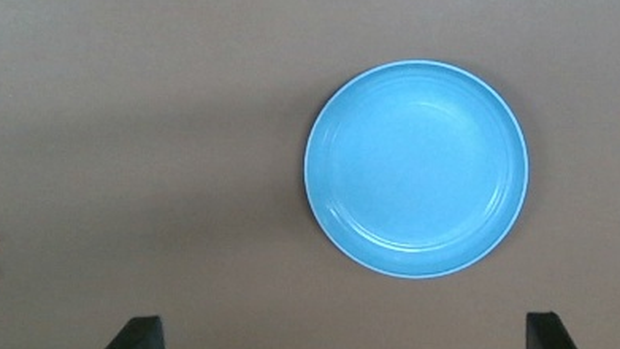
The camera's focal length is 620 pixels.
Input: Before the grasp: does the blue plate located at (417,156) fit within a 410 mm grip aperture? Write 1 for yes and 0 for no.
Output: 1
